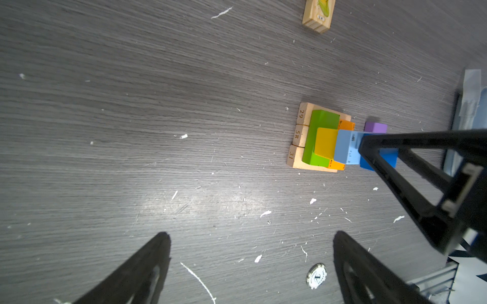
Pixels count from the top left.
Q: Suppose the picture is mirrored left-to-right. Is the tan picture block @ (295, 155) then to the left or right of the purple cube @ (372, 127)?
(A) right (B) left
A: A
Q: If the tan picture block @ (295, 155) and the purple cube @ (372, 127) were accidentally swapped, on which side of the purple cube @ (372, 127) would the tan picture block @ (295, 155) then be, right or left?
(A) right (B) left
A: A
